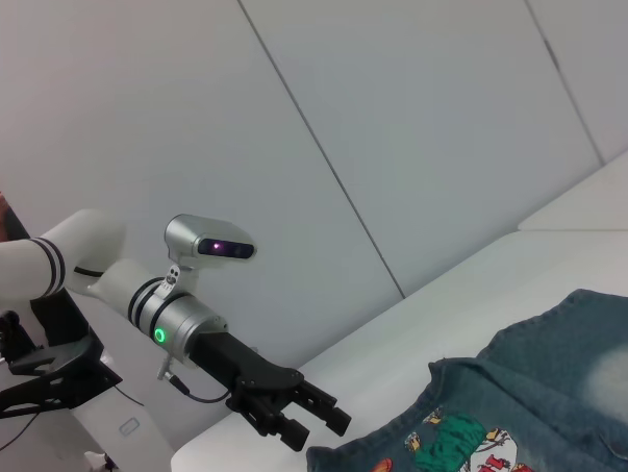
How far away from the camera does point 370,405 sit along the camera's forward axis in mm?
676

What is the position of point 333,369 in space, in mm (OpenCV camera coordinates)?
(26, 178, 839)

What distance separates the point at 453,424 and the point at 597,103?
2.209 ft

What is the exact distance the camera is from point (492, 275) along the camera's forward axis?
33.04 inches

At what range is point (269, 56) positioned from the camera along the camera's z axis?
0.886m

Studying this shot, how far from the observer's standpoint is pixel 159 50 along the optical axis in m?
0.852

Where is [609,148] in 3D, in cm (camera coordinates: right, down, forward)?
(47.1, -13.9, 101.0)

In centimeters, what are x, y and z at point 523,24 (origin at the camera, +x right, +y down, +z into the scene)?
(31.5, -31.8, 95.6)

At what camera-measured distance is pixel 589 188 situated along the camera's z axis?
95.1 centimetres

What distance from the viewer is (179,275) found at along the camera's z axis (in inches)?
24.87

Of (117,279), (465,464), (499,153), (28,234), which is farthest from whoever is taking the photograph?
(499,153)

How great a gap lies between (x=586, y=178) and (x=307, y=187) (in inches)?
17.73

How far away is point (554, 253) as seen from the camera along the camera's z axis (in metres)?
0.792

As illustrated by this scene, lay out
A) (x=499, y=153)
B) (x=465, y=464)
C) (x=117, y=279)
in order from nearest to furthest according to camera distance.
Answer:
(x=465, y=464)
(x=117, y=279)
(x=499, y=153)

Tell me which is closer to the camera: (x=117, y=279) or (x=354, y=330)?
(x=117, y=279)

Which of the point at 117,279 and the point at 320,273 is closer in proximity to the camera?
the point at 117,279

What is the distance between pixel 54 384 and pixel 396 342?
36.05 inches

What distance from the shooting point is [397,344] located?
2.608 feet

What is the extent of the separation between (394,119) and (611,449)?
62.4 cm

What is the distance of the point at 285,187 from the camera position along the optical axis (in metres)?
0.909

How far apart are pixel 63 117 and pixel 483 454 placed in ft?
2.166

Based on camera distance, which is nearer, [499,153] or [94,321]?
[94,321]

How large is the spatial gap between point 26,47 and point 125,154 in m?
0.176
